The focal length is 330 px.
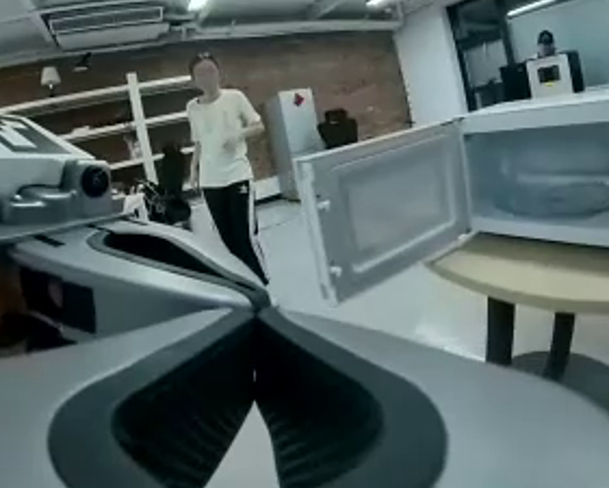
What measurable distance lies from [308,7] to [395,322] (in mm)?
4681

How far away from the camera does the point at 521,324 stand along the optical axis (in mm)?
1502

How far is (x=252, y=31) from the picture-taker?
3852 mm

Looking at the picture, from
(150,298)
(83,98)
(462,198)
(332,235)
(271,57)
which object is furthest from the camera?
(271,57)

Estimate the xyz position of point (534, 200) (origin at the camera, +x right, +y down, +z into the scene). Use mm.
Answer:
(451, -62, 585)

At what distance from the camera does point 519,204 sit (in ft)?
2.020

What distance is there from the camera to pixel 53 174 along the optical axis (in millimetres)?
145

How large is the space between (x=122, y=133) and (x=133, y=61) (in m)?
1.039

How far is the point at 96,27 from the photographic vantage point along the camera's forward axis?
8.747 ft

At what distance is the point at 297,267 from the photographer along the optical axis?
286.5cm

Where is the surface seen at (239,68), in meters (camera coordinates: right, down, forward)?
(-0.893, -2.425, 4.049)

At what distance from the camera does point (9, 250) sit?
0.115m

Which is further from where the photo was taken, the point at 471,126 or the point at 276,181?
the point at 276,181

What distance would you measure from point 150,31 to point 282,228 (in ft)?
9.792

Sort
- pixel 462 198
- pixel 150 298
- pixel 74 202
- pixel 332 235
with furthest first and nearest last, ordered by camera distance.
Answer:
pixel 462 198 > pixel 332 235 > pixel 74 202 > pixel 150 298

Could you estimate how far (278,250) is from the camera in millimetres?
3298

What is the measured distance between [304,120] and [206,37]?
5.864ft

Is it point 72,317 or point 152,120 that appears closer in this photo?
point 72,317

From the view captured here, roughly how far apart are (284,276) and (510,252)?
224.6cm

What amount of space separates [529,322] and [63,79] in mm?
5064

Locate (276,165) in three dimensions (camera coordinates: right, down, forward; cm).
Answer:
(-41.2, -114.6, 476.1)

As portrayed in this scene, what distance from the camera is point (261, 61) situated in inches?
162.99

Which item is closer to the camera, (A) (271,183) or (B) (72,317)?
(B) (72,317)
